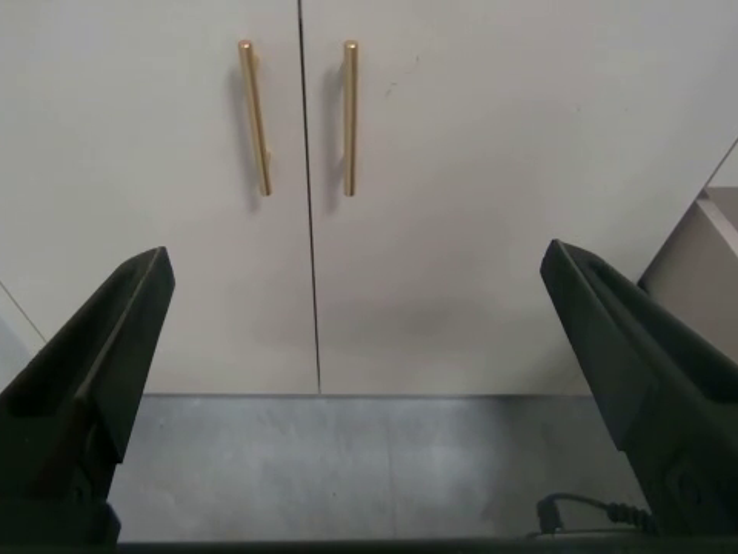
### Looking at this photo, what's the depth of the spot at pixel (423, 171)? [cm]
About 46.8 cm.

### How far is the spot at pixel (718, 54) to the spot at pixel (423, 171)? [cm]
I get 23.5 cm.

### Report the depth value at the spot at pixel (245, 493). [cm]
I'd estimate 77.9 cm.

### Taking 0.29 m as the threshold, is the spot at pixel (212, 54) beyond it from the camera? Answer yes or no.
yes

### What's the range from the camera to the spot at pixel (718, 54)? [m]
Roughly 0.406 m from the viewpoint.

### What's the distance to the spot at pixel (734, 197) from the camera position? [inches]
Roughly 20.7 in from the viewpoint.

